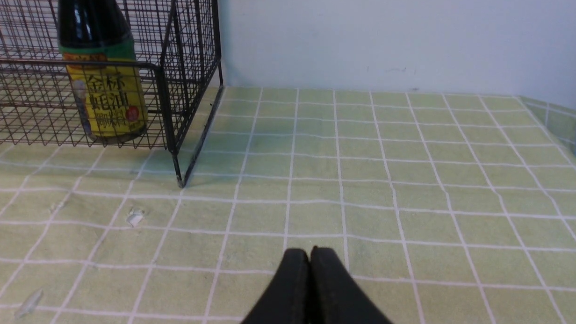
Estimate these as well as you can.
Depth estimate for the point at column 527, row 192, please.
40.5 cm.
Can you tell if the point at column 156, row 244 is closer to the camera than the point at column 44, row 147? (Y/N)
Y.
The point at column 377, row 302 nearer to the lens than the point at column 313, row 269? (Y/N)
N.
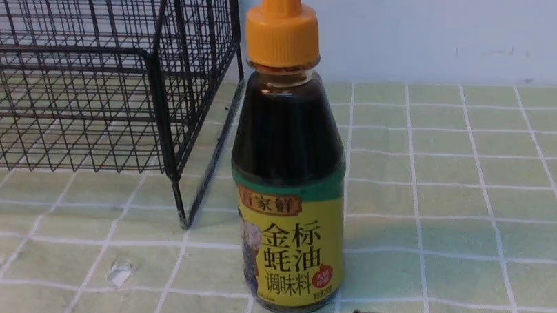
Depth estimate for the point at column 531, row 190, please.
42.8 cm.
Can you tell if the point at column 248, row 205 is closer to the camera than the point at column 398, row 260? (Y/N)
Y.
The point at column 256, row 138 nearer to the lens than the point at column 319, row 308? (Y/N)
Y.
